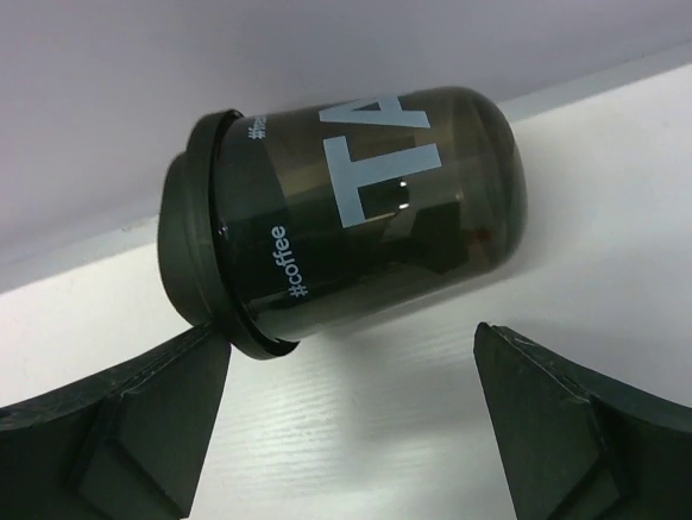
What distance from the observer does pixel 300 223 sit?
5.24 inches

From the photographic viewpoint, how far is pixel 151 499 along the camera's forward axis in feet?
0.320

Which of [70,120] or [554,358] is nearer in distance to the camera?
[554,358]

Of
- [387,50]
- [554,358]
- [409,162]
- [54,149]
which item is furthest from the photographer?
[54,149]

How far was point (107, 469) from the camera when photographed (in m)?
0.081

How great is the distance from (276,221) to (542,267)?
4.36 inches

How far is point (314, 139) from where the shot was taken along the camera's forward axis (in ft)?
0.449

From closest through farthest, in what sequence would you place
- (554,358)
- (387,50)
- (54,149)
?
(554,358) < (387,50) < (54,149)

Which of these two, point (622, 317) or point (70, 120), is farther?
point (70, 120)

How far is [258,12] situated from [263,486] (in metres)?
0.189

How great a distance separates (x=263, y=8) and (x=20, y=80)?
0.104 metres

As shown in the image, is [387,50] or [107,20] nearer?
[107,20]

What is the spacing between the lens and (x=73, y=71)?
7.34 inches

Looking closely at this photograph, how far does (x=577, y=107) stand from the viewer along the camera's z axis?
0.195 metres

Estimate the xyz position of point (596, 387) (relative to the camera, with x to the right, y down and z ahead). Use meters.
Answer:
(0.049, 0.025, 0.091)

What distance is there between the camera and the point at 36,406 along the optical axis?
0.083m

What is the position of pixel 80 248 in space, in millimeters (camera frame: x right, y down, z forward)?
(-155, -7, 273)

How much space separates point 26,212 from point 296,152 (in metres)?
0.204

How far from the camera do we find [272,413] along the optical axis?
0.205 metres

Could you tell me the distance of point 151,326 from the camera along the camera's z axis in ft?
0.776

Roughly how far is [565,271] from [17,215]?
28.2 cm

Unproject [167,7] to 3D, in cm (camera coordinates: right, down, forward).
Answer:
(-6.4, -9.0, 16.6)

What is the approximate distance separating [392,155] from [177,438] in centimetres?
9.3
